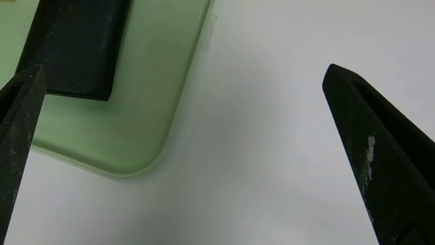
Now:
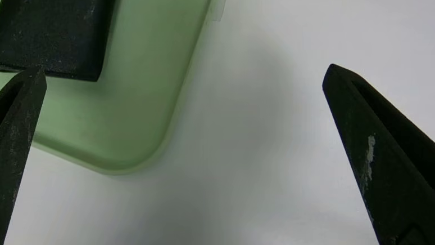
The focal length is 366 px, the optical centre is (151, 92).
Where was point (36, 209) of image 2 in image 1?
[54, 211]
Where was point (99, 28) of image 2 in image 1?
[109, 57]
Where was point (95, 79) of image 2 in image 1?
[106, 99]
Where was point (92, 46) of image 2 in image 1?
[104, 72]
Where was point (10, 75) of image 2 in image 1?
hidden
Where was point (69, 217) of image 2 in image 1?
[83, 217]
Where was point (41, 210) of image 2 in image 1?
[58, 212]
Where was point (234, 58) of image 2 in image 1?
[219, 81]
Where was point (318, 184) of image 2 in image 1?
[291, 183]
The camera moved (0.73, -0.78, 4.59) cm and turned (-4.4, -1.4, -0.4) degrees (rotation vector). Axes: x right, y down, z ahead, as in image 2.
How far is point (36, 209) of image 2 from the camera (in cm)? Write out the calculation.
In image 1: (54, 211)
Lens distortion: small
Without the rotation = (54, 211) rotated by (4.4, 1.4, 0.4) degrees = (65, 179)
Disparity in y = 179 − 209 = -30 px
Pixels from centre = 179 − 92 = 87 px
Depth = (focal length × move down − pixels from centre × move ahead) ÷ disparity = (366 × (-0.78) − 87 × 4.59) ÷ (-30) = (-285.48 − 399.33) ÷ (-30) = -684.81 ÷ (-30) = 22.8 cm
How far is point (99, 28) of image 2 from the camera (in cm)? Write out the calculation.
In image 1: (109, 57)
Lens distortion: small
Without the rotation = (109, 57) rotated by (4.4, 1.4, 0.4) degrees = (118, 28)
Disparity in x = 118 − 99 = 19 px
Pixels from centre = 118 − 151 = -33 px
Depth = (focal length × move right − pixels from centre × move ahead) ÷ disparity = (366 × 0.73 − (-33) × 4.59) ÷ 19 = (267.18 − (-151.47)) ÷ 19 = 418.65 ÷ 19 = 22.0 cm
